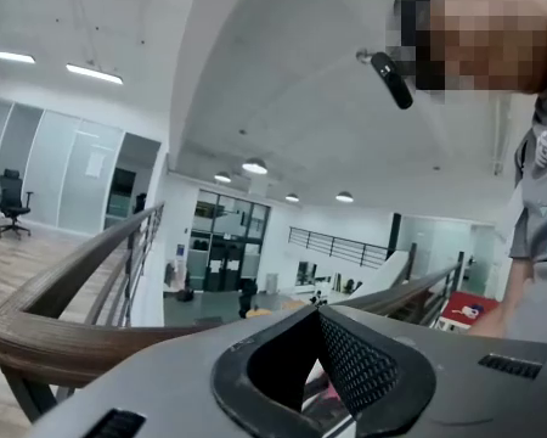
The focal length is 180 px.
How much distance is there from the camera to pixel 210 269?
9.33 meters

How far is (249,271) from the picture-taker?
10411 mm

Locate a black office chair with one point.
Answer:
[10,202]

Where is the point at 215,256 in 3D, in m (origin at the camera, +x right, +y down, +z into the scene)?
(-2.959, 1.860, 9.409)

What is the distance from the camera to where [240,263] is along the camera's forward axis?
10077 mm

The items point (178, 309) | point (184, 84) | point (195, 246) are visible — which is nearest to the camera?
point (184, 84)

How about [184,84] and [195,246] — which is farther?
[195,246]

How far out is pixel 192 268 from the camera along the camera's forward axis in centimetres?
887.4

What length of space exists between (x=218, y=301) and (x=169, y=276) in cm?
247.9

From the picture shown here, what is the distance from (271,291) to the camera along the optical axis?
10.61 meters

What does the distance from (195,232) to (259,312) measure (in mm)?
4776

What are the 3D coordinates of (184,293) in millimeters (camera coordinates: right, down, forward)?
(-4089, 3282, 7903)

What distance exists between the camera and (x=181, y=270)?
8.09 metres

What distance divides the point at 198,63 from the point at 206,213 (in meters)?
8.27

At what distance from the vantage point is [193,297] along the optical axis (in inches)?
330.23

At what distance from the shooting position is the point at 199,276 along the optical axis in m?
9.07

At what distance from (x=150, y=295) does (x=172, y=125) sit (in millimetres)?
2469
